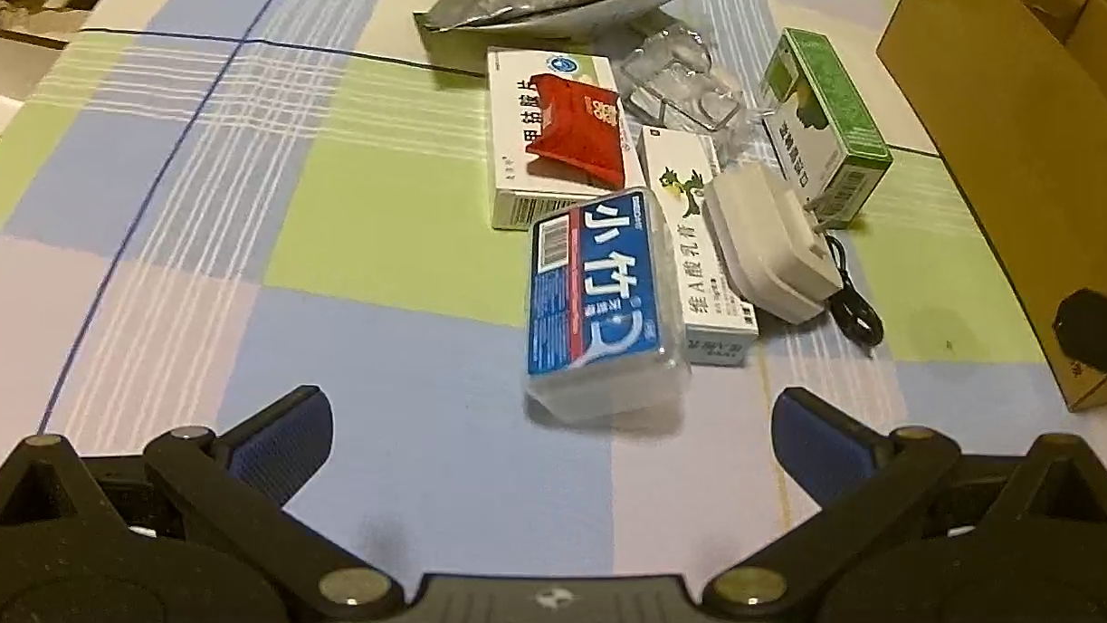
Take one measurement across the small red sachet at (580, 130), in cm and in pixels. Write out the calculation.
Real size ≈ 3.8 cm
Edges: (541, 128), (620, 133)
Size in the image = √((620 − 541)² + (133 − 128)²) = 79 px
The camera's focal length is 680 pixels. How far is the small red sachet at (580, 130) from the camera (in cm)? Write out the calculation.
Depth = focal length × real size / size in the image = 680 × 3.8 / 79 = 32.7 cm
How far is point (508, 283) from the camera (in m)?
0.291
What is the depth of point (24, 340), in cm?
21.8
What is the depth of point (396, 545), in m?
0.207
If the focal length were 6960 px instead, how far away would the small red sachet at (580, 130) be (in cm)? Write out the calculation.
Depth = focal length × real size / size in the image = 6960 × 3.8 / 79 = 334.8 cm
